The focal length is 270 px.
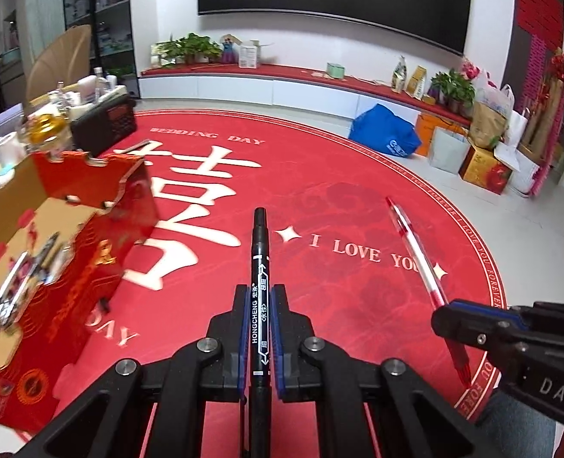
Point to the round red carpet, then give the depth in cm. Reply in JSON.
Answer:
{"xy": [329, 200], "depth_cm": 36.0}

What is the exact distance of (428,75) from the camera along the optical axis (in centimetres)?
142.7

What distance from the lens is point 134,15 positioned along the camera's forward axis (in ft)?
4.145

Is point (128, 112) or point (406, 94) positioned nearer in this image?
point (128, 112)

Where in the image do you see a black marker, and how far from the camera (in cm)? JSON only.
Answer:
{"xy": [259, 261], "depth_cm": 13.2}

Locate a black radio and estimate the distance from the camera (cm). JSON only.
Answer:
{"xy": [103, 123], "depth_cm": 39.4}

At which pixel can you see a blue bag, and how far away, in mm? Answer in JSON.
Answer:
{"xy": [383, 136], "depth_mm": 1357}

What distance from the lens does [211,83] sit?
1589 mm

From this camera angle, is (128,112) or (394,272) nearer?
(394,272)

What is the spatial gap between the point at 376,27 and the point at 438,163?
0.958m

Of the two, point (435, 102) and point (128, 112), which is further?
point (435, 102)

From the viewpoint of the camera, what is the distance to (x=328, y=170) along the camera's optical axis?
41.6cm

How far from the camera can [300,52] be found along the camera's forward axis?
1573 millimetres

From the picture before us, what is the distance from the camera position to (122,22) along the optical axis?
1.383 meters

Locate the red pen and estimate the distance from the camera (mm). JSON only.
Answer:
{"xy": [415, 252], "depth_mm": 158}

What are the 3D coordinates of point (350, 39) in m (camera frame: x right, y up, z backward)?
(0.499, 1.278, -1.421)

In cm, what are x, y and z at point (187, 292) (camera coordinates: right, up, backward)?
(-9.0, -6.2, -23.9)

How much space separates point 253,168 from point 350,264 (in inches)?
8.43

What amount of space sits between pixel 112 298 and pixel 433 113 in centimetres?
179.5

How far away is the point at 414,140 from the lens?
4.346ft

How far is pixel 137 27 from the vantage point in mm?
1362

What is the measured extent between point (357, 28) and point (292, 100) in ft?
2.361
